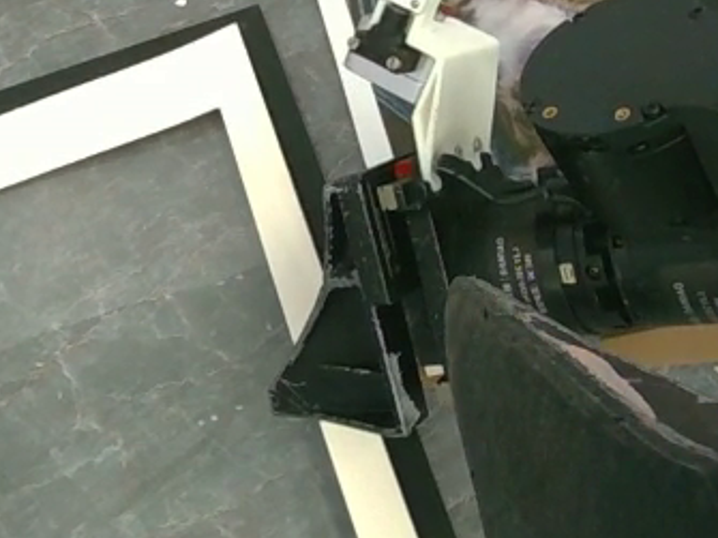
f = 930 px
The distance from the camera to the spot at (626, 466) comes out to four inches.
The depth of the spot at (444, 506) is eighteen inches.
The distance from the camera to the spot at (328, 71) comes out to twenty-two inches.
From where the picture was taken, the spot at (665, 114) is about ten inches away.
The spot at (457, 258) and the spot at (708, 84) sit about five inches from each other.
